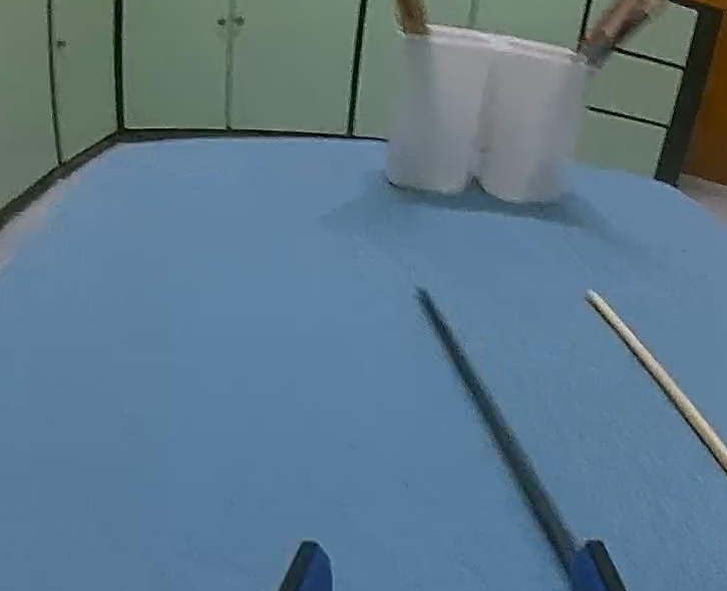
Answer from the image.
<question>Is pixel (359, 577) located more distant from the camera compared to pixel (94, 174)? (yes/no)</question>
<answer>no</answer>
<question>Could you estimate how far pixel (203, 114) is from the camera? Roughly is fine.</question>
<answer>approximately 2.24 metres</answer>
<question>closest to cam between pixel (479, 108) and pixel (562, 280)?</question>
<answer>pixel (562, 280)</answer>
<question>What is the true 3D distance from pixel (203, 114) to pixel (562, 280)? Roughly is fine.</question>
<answer>approximately 2.13 metres</answer>
<question>I'm checking: pixel (485, 390) further than 0.6 metres from the camera? (yes/no)</question>
<answer>no</answer>
<question>How far is pixel (359, 577) away from pixel (485, 390)? Roughly is fine.</question>
<answer>approximately 0.11 metres</answer>
<question>Could you tell me how far apart pixel (418, 548) and pixel (479, 108) really are? Roughly is fine.</question>
<answer>approximately 0.34 metres</answer>
